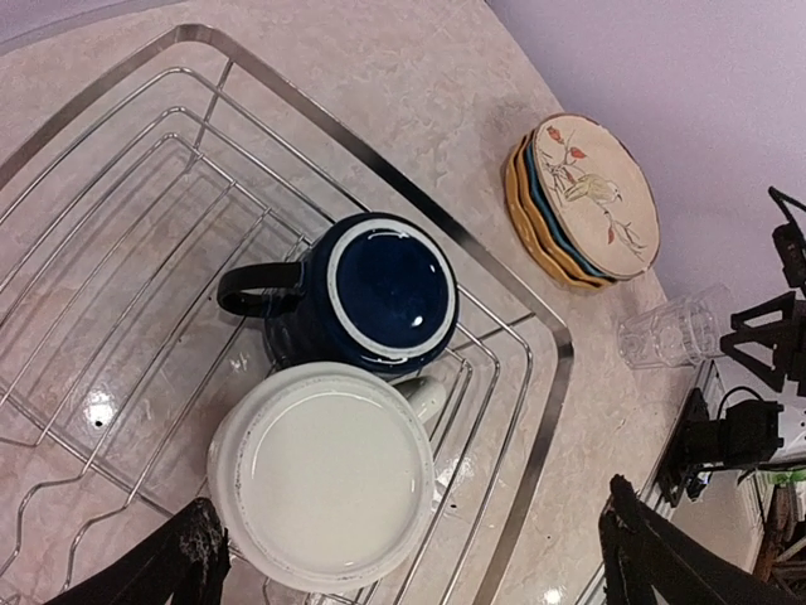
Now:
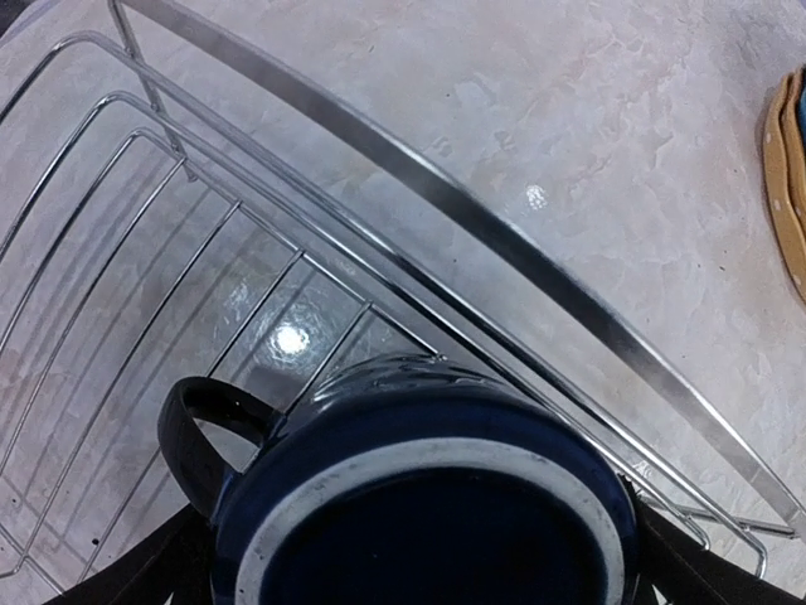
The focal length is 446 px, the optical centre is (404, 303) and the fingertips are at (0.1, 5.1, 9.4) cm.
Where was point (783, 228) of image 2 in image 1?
[517, 219]
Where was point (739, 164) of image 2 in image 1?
[489, 188]
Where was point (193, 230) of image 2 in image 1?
[188, 201]
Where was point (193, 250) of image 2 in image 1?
[189, 212]
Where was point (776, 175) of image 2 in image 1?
[511, 190]
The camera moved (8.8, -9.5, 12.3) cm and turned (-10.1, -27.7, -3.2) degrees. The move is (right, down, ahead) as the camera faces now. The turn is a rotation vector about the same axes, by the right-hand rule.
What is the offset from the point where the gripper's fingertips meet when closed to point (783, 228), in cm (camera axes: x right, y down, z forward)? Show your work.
Match in image 1: (517, 219)
Lens distortion: too large to triangulate
Depth ≈ 18.6 cm
Right of the camera ≈ 21.6 cm
Down from the camera ≈ -4.3 cm
From the fingertips = (right, down, depth) − fingertips = (21.6, -4.3, 18.6) − (0.1, 5.1, 9.4) = (21.5, -9.4, 9.2) cm
If I closed now, would that point be between the fingertips? no
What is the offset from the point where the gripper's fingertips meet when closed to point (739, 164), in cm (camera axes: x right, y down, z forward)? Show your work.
Match in image 1: (489, 188)
Lens distortion: too large to triangulate
Depth ≈ 19.8 cm
Right of the camera ≈ 19.4 cm
Down from the camera ≈ -8.1 cm
From the fingertips = (right, down, depth) − fingertips = (19.4, -8.1, 19.8) − (0.1, 5.1, 9.4) = (19.3, -13.2, 10.4) cm
If I closed now, would that point be between the fingertips? no
